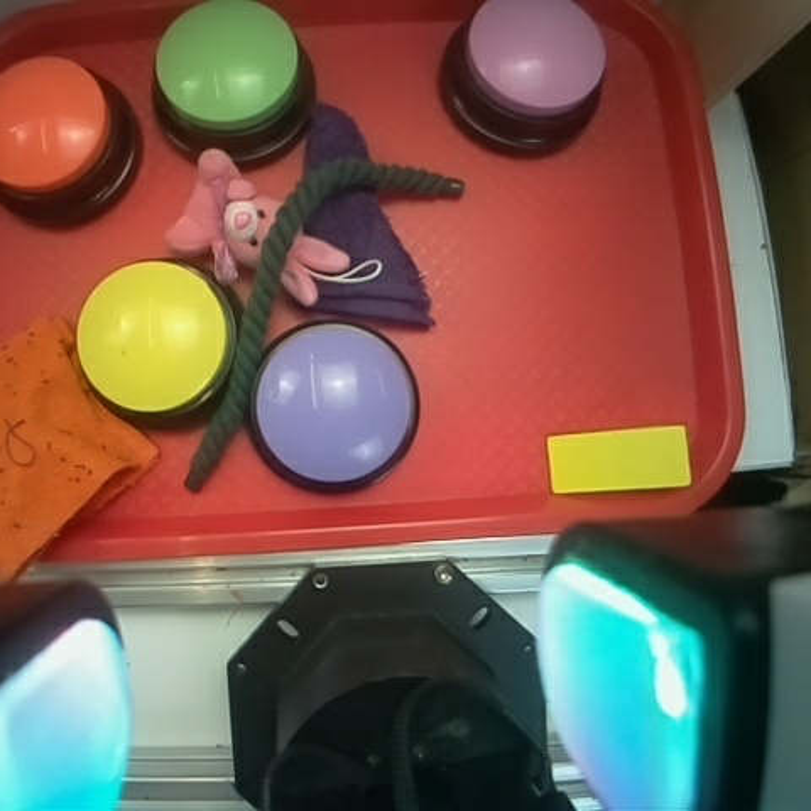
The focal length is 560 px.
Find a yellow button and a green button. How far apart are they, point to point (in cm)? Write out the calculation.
Yellow button: pixel (154, 337), depth ≈ 25.9 cm
Green button: pixel (227, 66), depth ≈ 26.3 cm
Difference in the image plane ≈ 13.7 cm
Depth difference = 26.3 − 25.9 = 0.4 cm
Distance = √(difference in the image plane² + depth difference²) = √(13.7² + 0.4²) = 13.7 cm
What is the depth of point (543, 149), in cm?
29.6
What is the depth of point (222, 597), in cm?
28.3
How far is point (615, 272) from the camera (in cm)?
29.6
